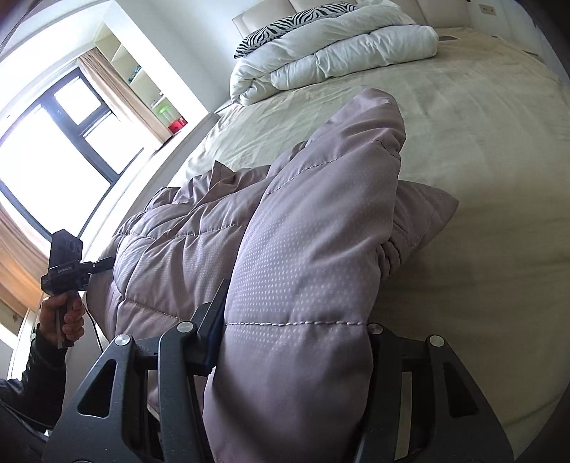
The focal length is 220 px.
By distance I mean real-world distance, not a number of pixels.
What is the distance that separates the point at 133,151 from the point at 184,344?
2.91 meters

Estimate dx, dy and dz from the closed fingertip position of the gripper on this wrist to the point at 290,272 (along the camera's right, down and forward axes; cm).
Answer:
(0.3, -2.0, -4.6)

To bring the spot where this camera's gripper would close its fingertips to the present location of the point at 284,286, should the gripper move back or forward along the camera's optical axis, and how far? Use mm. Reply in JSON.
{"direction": "back", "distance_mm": 47}

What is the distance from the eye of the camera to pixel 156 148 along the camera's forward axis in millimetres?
2210

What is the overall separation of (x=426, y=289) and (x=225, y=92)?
252.6 centimetres

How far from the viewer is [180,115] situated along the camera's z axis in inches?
83.73

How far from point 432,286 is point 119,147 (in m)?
2.95

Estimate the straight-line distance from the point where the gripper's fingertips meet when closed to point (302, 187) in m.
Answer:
0.06

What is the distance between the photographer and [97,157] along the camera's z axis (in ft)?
5.83

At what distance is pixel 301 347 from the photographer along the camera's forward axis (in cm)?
6.6

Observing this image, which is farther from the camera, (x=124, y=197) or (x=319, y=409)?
(x=124, y=197)

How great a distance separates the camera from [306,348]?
0.07 m

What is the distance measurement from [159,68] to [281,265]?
2.41 m

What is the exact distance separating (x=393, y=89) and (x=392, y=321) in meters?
0.56

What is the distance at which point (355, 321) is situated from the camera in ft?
0.21

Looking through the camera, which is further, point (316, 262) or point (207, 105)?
point (207, 105)

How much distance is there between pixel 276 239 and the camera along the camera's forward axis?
0.319 feet

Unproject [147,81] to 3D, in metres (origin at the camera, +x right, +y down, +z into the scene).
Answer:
(-1.508, -1.707, 1.765)

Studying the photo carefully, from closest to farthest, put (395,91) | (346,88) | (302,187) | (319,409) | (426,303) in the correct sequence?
(319,409)
(302,187)
(426,303)
(395,91)
(346,88)

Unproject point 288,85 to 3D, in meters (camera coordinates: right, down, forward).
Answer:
(0.039, -0.626, 0.813)

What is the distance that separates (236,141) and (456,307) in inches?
28.42

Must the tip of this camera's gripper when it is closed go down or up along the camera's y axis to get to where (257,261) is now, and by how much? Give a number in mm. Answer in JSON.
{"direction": "up", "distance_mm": 22}

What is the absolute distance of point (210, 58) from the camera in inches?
66.60

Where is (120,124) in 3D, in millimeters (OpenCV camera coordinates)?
(-1950, -1294, 1975)

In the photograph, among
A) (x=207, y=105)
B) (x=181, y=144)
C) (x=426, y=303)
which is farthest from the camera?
(x=207, y=105)

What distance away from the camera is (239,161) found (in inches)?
22.37

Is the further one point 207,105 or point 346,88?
point 207,105
